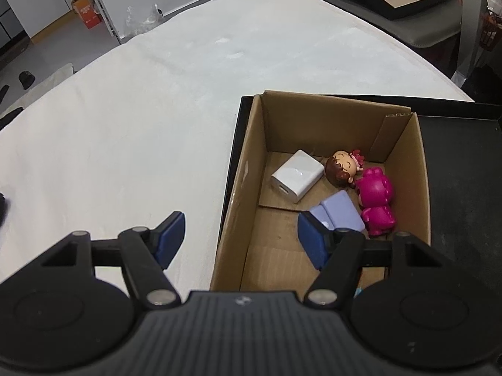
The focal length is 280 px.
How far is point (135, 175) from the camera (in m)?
0.350
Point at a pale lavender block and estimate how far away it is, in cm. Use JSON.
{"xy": [341, 214], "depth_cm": 22.7}
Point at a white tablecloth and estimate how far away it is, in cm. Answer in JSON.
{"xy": [116, 127], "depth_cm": 40.8}
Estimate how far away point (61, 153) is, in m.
0.402
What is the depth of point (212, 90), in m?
0.415
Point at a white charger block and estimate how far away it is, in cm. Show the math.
Location: (297, 177)
Edges: (280, 192), (313, 158)
Apparent span = sqrt((313 - 280)^2 + (192 - 158)^2) = 47 px
Actual span: about 5.0 cm
Depth = focal length * actual span / apparent span = 280 * 5.0 / 47 = 29.8 cm
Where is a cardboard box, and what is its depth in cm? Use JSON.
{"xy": [319, 119], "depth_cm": 25.8}
